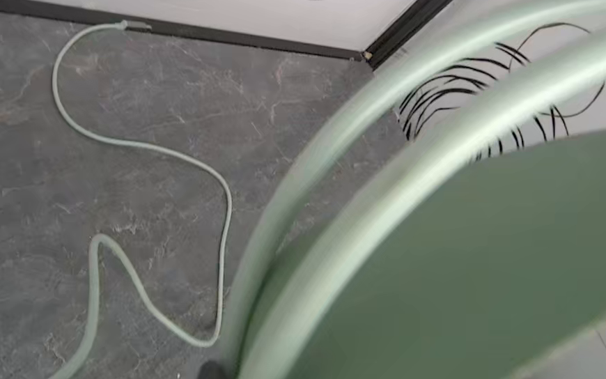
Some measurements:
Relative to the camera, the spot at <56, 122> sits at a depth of 40.2 cm.
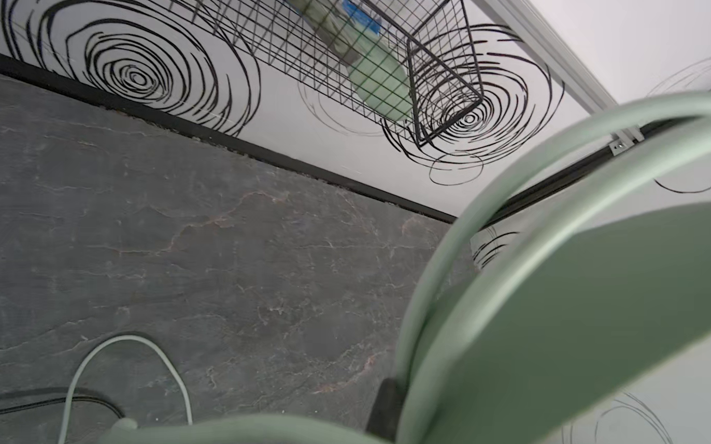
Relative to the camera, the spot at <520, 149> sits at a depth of 66.7 cm.
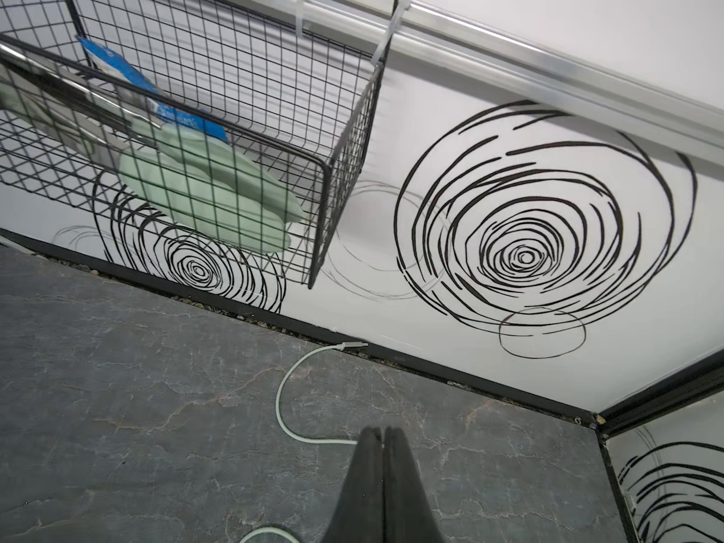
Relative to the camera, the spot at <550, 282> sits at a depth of 38.1 cm.
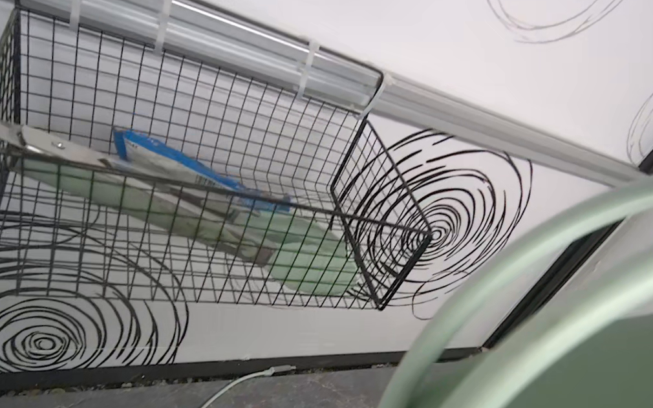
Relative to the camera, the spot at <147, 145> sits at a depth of 31.7 cm.
